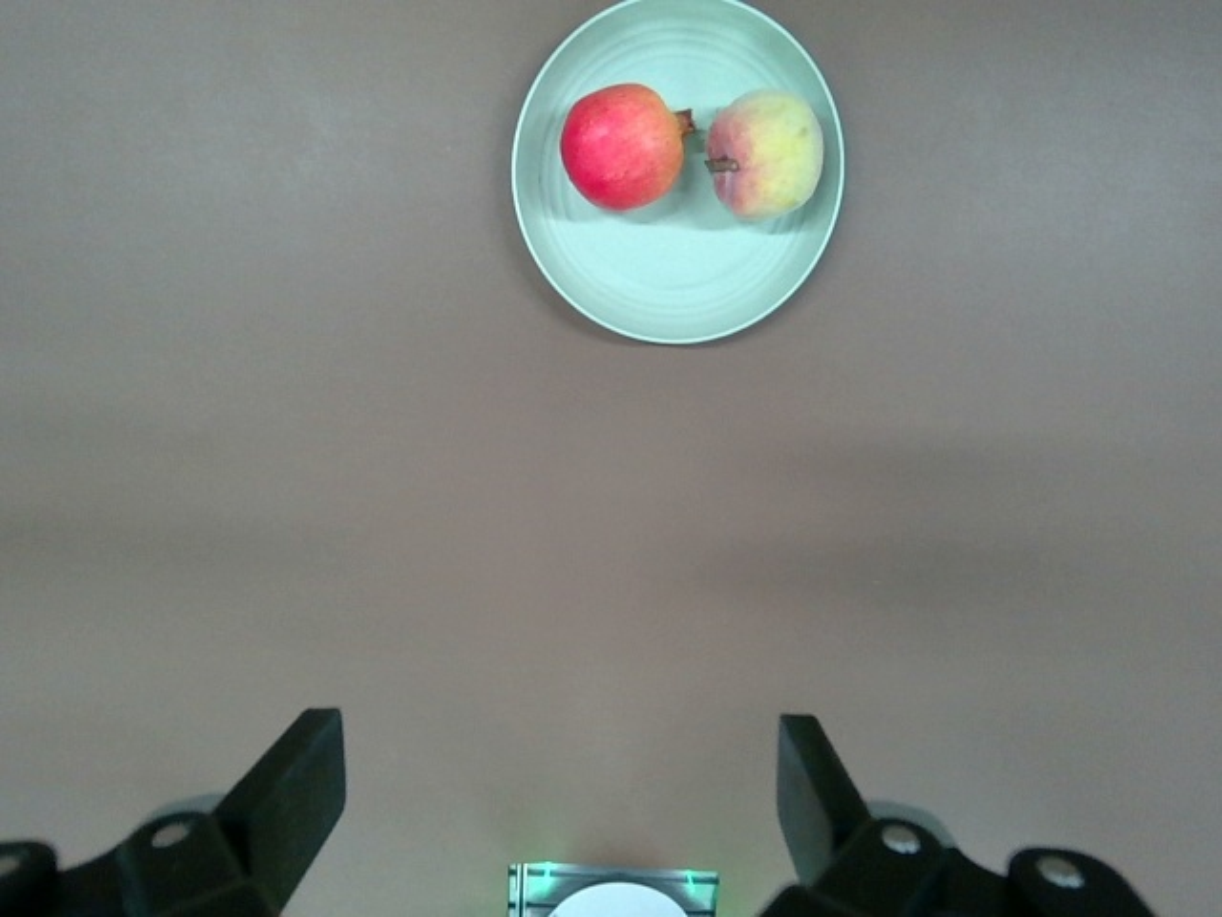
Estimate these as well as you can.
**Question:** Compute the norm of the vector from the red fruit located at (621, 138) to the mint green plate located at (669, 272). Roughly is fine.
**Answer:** around 11cm

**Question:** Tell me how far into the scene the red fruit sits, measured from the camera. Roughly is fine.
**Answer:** around 45cm

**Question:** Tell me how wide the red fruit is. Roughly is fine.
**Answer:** around 8cm

